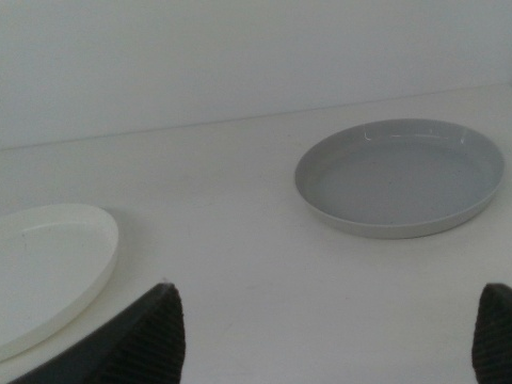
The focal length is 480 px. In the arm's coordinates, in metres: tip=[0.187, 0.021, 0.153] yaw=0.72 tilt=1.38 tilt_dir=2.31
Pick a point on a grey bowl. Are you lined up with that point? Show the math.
Grey bowl: at (399, 175)
Spot straight below the gripper: below the image
Gap right in the image ≈ 0.066 m
Gap up in the image ≈ 0.309 m
Image right, in the arm's axes = (cos(yaw), sin(yaw)) = (cos(0.72), sin(0.72)) = (0.752, 0.659)
Image up, in the arm's axes = (-sin(yaw), cos(yaw)) = (-0.659, 0.752)
Move = gap right × image right + gap up × image up = 0.066 × (0.752, 0.659) + 0.309 × (-0.659, 0.752) = (-0.154, 0.276) m
Goal = tip + move = (0.187, 0.021) + (-0.154, 0.276) = (0.033, 0.297) m
Length of the move = √((-0.154)² + 0.276²) = 0.316 m
Lined up (within 0.02 m)? 0.316 ≥ 0.02, so no
